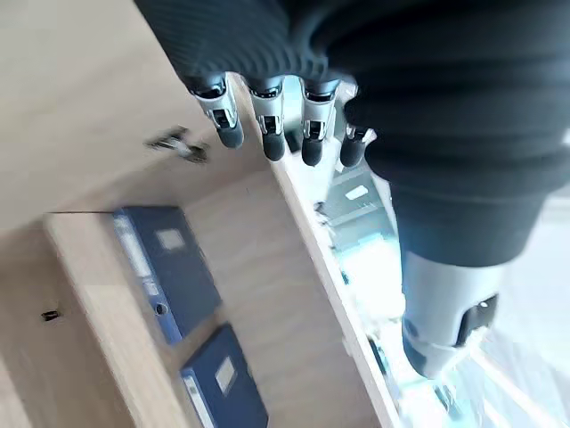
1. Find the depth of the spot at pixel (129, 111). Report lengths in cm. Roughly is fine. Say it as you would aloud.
thirty-one centimetres
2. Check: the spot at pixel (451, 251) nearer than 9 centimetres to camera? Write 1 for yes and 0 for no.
1
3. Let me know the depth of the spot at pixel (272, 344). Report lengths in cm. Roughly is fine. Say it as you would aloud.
seventy-eight centimetres
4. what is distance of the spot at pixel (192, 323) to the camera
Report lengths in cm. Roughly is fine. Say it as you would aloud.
sixty-four centimetres
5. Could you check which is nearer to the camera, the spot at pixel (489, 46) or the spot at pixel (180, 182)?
the spot at pixel (489, 46)
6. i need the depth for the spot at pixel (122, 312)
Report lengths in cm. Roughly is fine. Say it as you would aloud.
fifty-one centimetres
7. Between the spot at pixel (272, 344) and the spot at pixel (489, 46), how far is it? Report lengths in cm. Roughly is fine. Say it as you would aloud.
eighty-two centimetres
